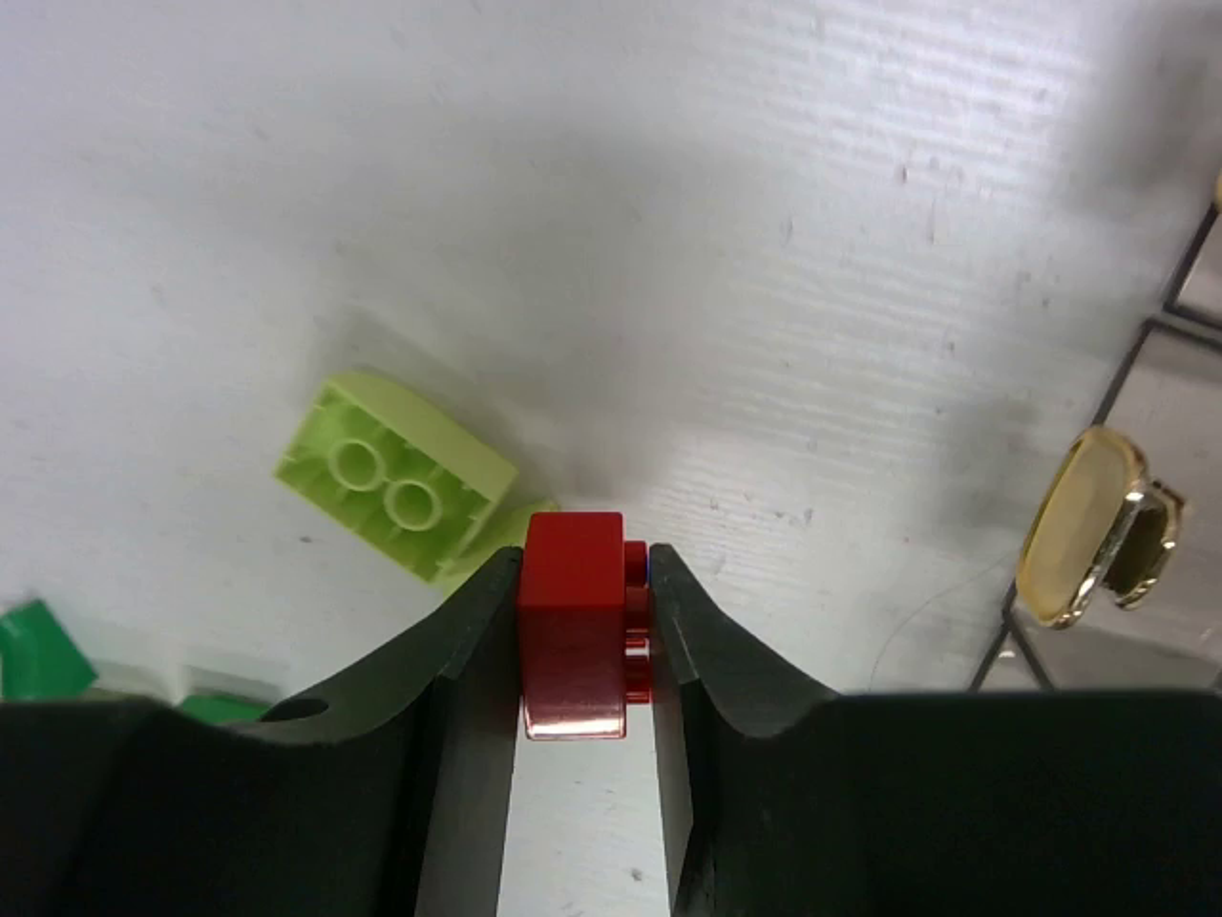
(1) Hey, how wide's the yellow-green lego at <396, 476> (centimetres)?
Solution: 4.8
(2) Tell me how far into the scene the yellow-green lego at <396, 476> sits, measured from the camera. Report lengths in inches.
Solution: 6.9
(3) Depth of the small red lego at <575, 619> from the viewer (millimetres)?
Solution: 126
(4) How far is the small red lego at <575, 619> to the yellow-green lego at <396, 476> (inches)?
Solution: 2.8
